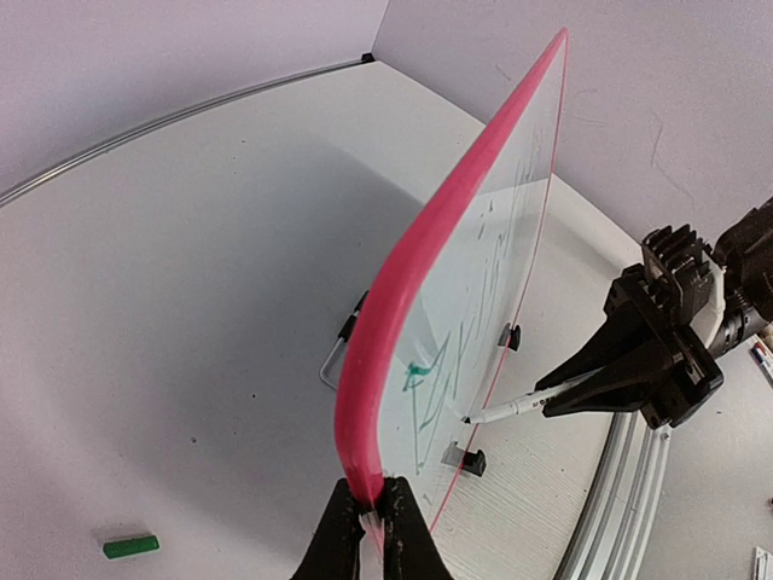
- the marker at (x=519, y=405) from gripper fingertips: 155 millimeters
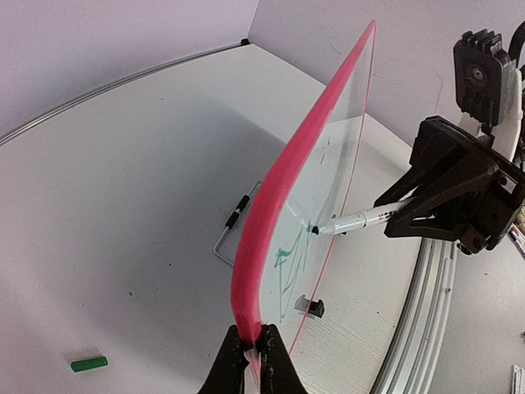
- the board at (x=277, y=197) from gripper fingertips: 60 millimeters
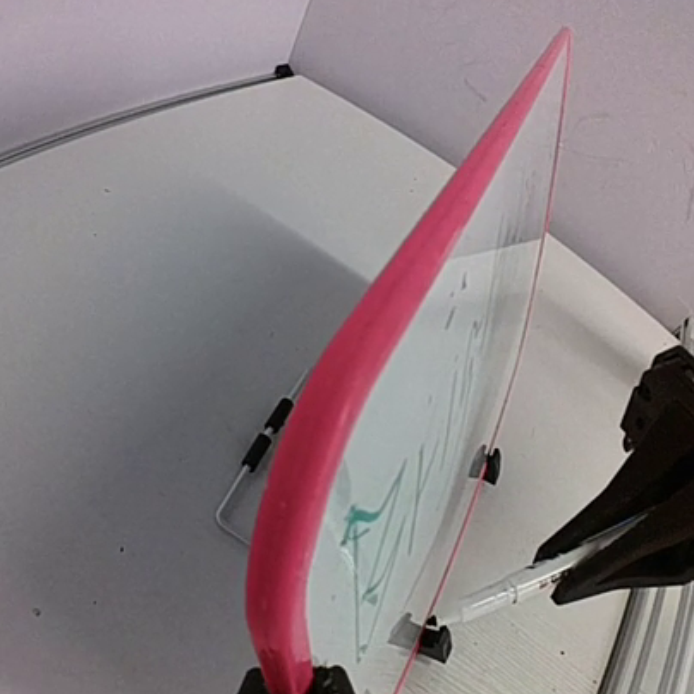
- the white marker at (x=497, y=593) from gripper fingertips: 109 millimeters
